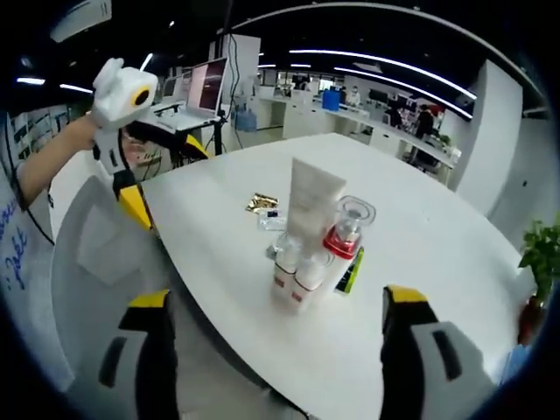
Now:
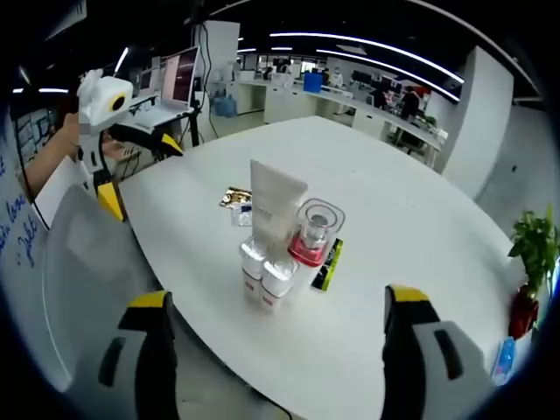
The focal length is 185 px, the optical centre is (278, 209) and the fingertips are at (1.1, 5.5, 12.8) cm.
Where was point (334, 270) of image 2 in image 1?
[356, 274]
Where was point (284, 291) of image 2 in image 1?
[317, 285]
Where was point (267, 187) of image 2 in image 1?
[306, 183]
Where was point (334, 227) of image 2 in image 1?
[367, 219]
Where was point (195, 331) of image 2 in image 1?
[217, 329]
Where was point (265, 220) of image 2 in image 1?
[302, 215]
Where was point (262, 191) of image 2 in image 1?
[302, 187]
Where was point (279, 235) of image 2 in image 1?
[314, 231]
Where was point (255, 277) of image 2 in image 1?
[289, 271]
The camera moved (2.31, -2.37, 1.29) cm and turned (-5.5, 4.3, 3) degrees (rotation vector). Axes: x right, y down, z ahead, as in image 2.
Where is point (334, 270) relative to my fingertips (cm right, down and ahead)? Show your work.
Match in image 1: (356, 274)
Lens distortion: too large to triangulate
Depth ~ 29.2 cm
Right of the camera ~ 9.6 cm
Down from the camera ~ 10.4 cm
Offset = (right, down, depth) - fingertips = (9.6, 10.4, 29.2) - (1.1, 5.5, 12.8) = (8.5, 4.9, 16.4) cm
Between the fingers? no
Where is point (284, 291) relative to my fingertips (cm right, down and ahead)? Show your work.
Match in image 1: (317, 285)
Lens distortion: small
With the camera's turn undone = (317, 285) rotated by (5.5, -4.3, -3) degrees = (305, 262)
Shift in y = 262 - 291 = -29 px
Pixels from centre = 262 - 209 = 53 px
Depth = (focal length * move down - pixels from centre * move ahead) / shift = (185 * (-2.37) - 53 * 1.29) / (-29) = (-438.45 - 68.37) / (-29) = -506.82 / (-29) = 17.5 cm
Right of the camera ~ 0.7 cm
Down from the camera ~ 8.4 cm
Offset = (right, down, depth) - fingertips = (0.7, 8.4, 17.5) - (1.1, 5.5, 12.8) = (-0.4, 2.9, 4.7) cm
Between the fingers? no
